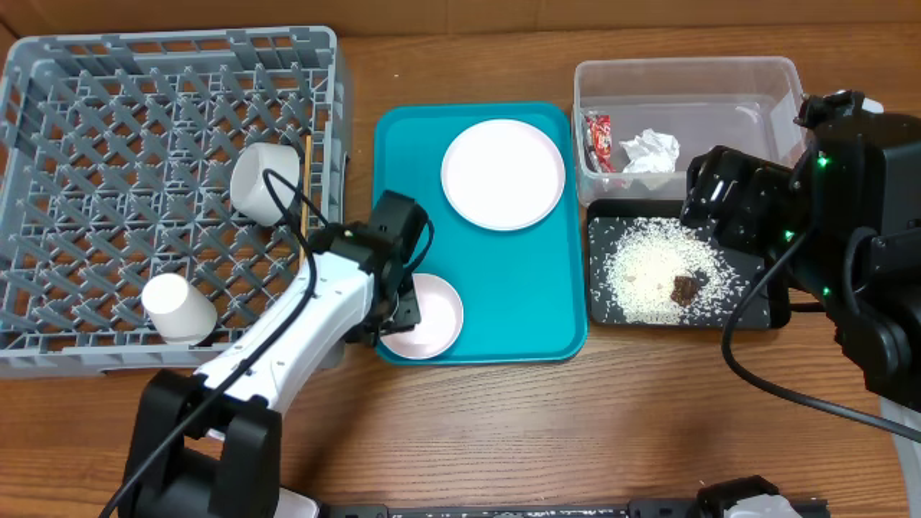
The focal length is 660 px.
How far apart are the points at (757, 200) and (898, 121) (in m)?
0.127
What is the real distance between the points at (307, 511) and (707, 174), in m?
0.492
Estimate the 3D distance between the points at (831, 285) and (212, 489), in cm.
41.7
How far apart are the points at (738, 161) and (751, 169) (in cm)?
2.0
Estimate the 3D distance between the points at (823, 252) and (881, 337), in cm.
8.7
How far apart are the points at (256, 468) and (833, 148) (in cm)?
40.1
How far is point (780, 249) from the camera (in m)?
0.462
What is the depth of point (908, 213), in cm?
36.5
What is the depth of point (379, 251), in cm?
60.4
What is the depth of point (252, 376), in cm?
46.2
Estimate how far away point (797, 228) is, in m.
0.452
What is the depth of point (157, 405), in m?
0.432
